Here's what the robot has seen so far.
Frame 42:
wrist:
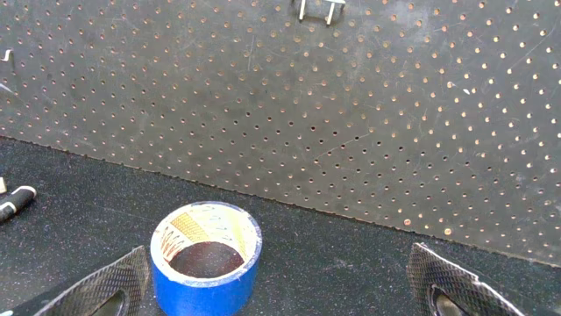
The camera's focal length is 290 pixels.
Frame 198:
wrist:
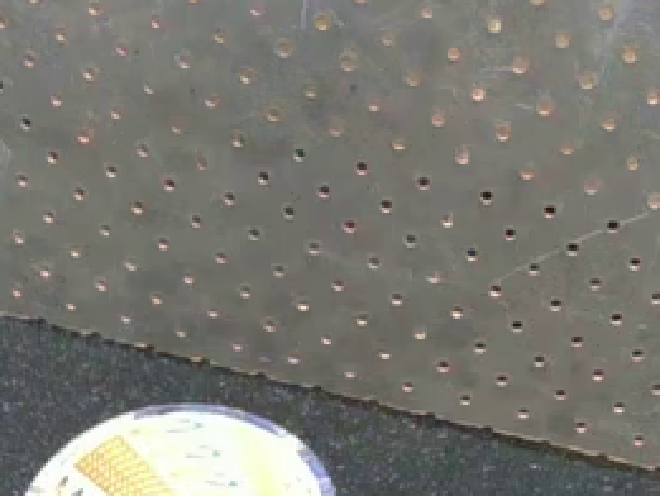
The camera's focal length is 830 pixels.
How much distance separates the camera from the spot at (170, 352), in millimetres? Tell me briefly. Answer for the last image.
379 millimetres, roughly.

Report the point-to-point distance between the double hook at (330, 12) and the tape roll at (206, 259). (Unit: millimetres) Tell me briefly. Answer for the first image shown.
It's about 269 millimetres.

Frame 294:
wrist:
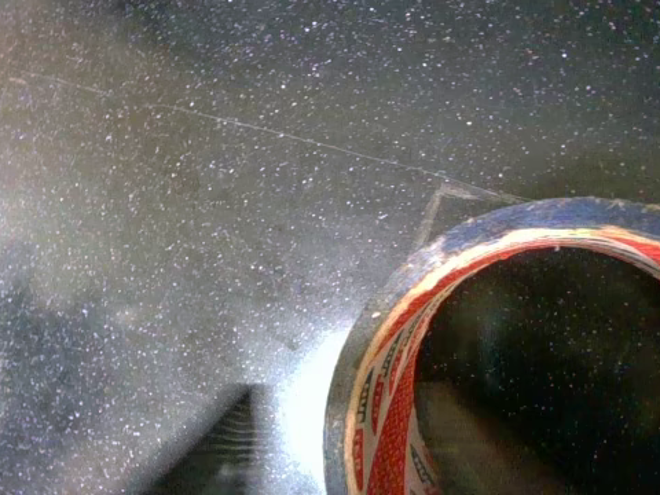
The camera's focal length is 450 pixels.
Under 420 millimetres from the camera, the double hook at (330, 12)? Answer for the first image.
yes

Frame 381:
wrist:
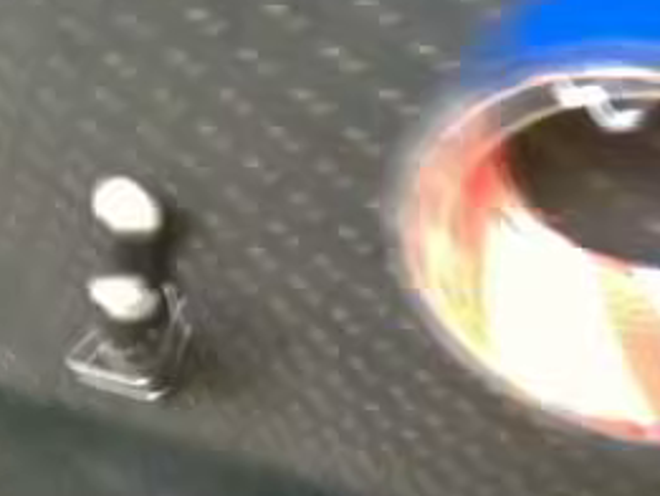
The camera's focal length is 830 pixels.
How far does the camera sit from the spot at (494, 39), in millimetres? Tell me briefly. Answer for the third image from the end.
Its depth is about 311 millimetres.

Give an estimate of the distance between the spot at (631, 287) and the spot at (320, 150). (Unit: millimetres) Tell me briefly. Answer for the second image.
That's roughly 138 millimetres.

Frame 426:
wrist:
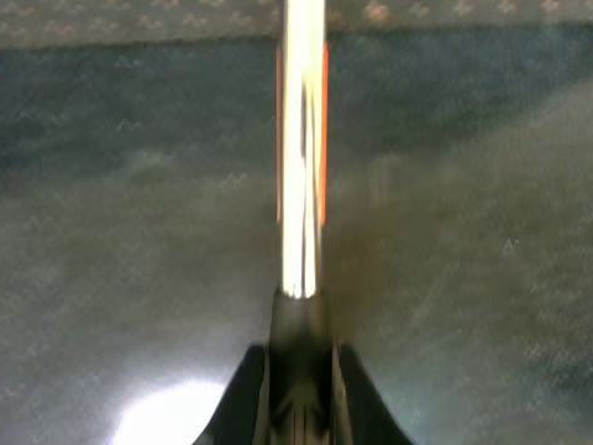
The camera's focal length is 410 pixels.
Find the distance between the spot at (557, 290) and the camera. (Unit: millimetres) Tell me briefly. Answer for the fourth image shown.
Depth: 210 millimetres.

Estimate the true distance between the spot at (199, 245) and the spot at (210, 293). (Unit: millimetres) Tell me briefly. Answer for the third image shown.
It comes to 19 millimetres.

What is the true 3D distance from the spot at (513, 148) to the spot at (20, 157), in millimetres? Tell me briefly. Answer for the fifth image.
roughly 217 millimetres

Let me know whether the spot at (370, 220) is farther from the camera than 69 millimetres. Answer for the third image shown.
yes

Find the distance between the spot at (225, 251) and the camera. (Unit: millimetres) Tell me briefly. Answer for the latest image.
About 170 millimetres from the camera.

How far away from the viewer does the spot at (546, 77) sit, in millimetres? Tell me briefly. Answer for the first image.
286 millimetres or so.

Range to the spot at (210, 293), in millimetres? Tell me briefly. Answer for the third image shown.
It's 168 millimetres away.

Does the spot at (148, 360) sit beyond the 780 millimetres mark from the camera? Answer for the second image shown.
no

